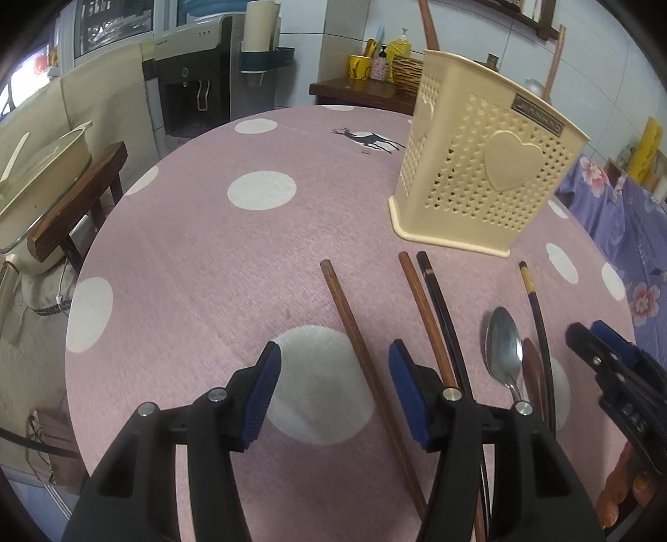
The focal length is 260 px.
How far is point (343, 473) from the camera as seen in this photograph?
0.348ft

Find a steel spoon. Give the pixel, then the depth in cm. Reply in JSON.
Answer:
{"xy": [502, 346], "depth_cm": 14.5}

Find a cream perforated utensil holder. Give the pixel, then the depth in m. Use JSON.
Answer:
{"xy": [480, 175], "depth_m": 0.155}

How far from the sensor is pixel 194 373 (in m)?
0.128

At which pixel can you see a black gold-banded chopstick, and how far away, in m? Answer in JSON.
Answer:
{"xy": [538, 325], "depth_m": 0.173}

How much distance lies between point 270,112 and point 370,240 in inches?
14.28

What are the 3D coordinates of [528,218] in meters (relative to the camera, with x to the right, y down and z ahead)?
(0.179, -0.057, 0.181)

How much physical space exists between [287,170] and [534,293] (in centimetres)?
29.0

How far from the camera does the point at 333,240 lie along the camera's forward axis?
203mm

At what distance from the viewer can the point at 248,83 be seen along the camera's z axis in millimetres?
553

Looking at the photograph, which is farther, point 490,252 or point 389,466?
point 490,252

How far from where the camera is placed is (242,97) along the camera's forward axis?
599 millimetres

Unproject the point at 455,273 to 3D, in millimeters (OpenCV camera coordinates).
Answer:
(102, -6, 199)

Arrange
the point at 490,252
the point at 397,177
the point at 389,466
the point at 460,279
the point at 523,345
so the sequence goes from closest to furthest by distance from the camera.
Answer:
1. the point at 389,466
2. the point at 523,345
3. the point at 460,279
4. the point at 490,252
5. the point at 397,177

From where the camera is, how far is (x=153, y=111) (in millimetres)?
579

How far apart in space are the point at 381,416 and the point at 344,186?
0.707 ft

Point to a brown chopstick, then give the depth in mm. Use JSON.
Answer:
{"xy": [363, 355], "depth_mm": 148}

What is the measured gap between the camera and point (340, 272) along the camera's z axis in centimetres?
18.5

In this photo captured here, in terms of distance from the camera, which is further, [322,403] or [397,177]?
[397,177]

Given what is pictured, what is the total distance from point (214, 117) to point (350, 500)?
0.873 meters

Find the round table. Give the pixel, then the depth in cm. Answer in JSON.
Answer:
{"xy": [209, 258], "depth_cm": 17.8}

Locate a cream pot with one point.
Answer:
(38, 175)

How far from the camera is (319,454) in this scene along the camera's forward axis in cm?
11.2
